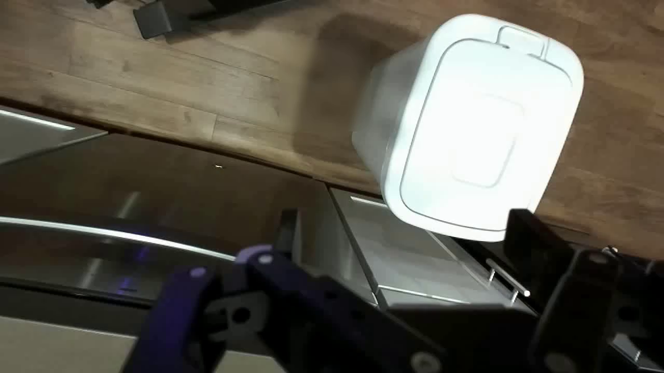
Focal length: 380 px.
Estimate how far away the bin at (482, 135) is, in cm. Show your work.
Physical size: about 38.1 cm
Opposite edges: (420, 228), (501, 20)
Size in the image = sqrt((501 - 420)^2 + (228 - 20)^2) = 223 px
Distance = focal length * physical size / size in the image = 380 * 38.1 / 223 = 64.9 cm
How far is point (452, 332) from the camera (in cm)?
8.8
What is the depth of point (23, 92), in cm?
107.1
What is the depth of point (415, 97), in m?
0.65
